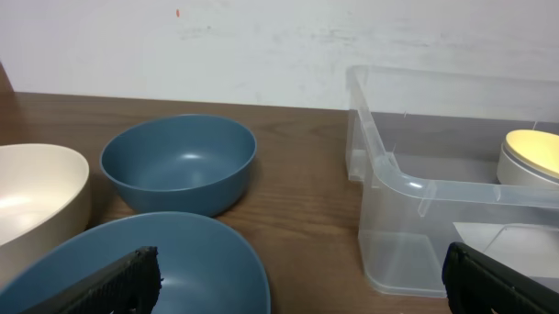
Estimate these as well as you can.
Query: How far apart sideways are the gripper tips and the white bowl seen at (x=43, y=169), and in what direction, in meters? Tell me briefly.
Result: 0.285 metres left, approximately.
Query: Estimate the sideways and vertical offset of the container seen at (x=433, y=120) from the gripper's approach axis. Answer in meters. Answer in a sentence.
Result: Move 0.204 metres right and 0.076 metres down.
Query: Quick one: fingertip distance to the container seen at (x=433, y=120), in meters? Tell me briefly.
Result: Around 0.411 metres, I'd say.
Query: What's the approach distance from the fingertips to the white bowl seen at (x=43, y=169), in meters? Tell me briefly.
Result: 0.220 metres or so.
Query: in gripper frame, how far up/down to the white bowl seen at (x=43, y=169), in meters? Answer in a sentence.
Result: Go 0.089 metres down.
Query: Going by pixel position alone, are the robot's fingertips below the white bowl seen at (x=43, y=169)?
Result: Yes.
